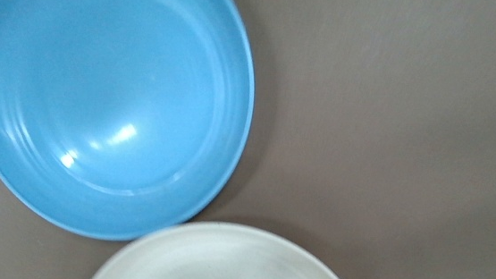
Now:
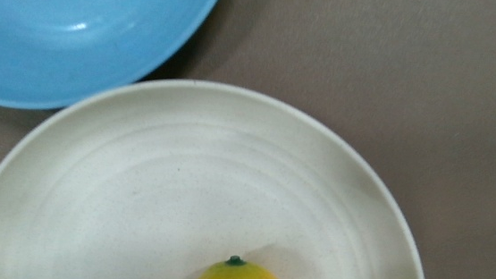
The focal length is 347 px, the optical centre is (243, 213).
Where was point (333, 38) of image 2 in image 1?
[311, 174]
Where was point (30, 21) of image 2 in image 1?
[109, 174]
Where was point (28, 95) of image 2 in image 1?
[112, 229]
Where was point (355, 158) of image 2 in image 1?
[324, 265]
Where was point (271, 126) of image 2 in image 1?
[269, 243]
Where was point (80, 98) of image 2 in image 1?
[146, 231]
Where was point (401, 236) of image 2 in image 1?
out of view
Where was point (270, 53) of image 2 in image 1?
[268, 185]
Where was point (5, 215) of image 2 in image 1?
out of view
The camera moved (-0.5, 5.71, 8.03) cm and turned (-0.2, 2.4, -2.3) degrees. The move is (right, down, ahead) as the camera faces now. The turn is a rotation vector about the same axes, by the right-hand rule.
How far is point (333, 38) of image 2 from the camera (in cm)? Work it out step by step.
Same point in image 1: (311, 174)
Lens distortion: small
Corrected for the turn = (311, 174) rotated by (0.2, -2.4, 2.3) degrees = (298, 176)
Shift in y = 176 - 38 = 138 px
Pixels from centre = 176 - 213 = -37 px
Depth = (focal length * move down - pixels from centre * move ahead) / shift = (347 * 5.71 - (-37) * 8.03) / 138 = (1981.37 - (-297.11)) / 138 = 2278.48 / 138 = 16.5 cm
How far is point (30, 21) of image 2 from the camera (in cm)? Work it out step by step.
Same point in image 1: (109, 174)
Lens distortion: small
Corrected for the turn = (109, 174) rotated by (0.2, -2.4, 2.3) degrees = (94, 166)
Shift in y = 166 - 21 = 145 px
Pixels from centre = 166 - 213 = -47 px
Depth = (focal length * move down - pixels from centre * move ahead) / shift = (347 * 5.71 - (-47) * 8.03) / 145 = (1981.37 - (-377.41)) / 145 = 2358.78 / 145 = 16.3 cm
